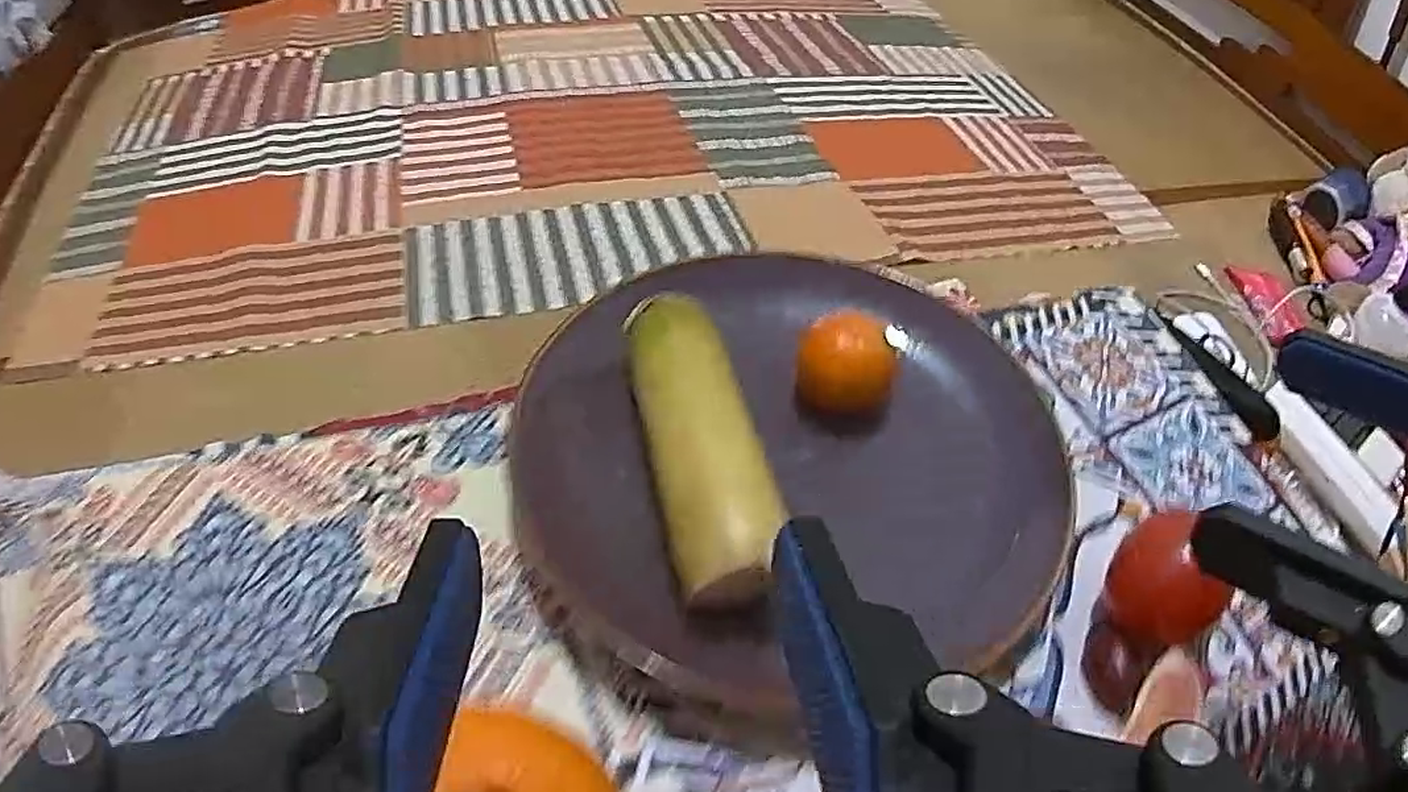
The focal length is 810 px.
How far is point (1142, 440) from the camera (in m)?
0.295
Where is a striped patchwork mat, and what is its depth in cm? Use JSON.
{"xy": [575, 170], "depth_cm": 75.8}
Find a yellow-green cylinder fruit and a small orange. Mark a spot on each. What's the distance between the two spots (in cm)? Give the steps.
Yellow-green cylinder fruit: pixel (703, 453), depth ≈ 24.0 cm
Small orange: pixel (845, 360), depth ≈ 27.8 cm
Offset across the image ≈ 6.0 cm
Depth offset = 27.8 - 24.0 = 3.8 cm
Total distance = √(offset across the image² + depth offset²) = √(6.0² + 3.8²) = 7.1 cm
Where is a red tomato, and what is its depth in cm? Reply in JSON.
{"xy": [1162, 571], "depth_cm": 20.7}
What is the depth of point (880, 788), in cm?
6.6
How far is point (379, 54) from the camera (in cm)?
94.0
